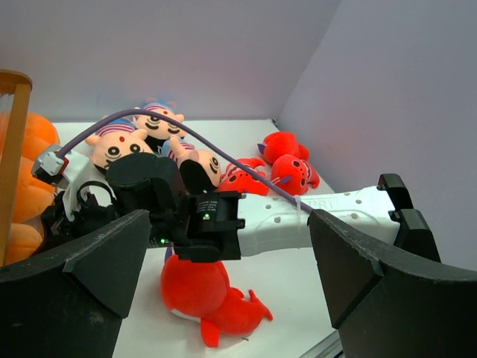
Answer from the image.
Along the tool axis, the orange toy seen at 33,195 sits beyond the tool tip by 18 centimeters.
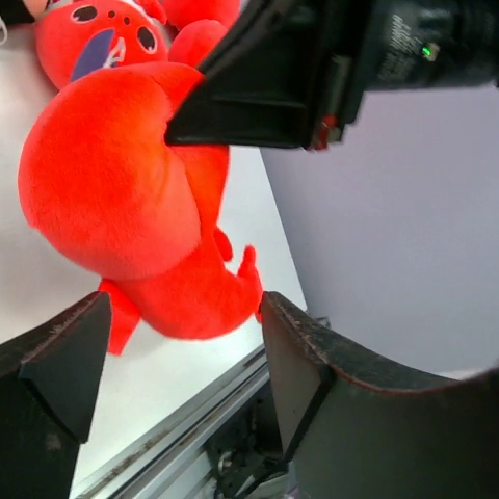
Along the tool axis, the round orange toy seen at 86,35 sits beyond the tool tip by 27 centimeters.
